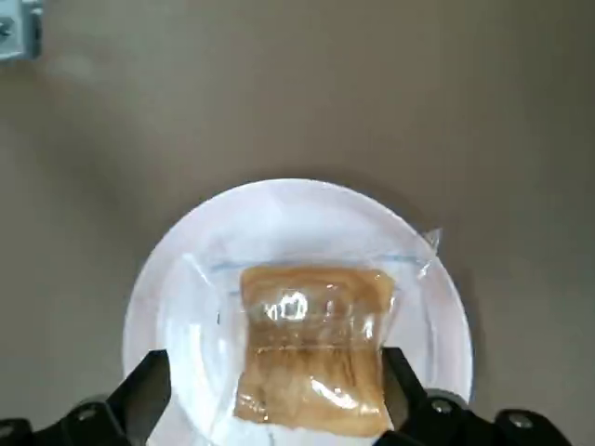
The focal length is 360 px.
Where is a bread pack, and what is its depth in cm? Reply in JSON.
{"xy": [311, 348], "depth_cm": 17.2}
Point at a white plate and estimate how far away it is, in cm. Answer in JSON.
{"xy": [177, 268], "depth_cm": 21.5}
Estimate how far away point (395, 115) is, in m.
0.21
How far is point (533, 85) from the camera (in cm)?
19.8
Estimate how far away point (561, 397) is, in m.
0.19
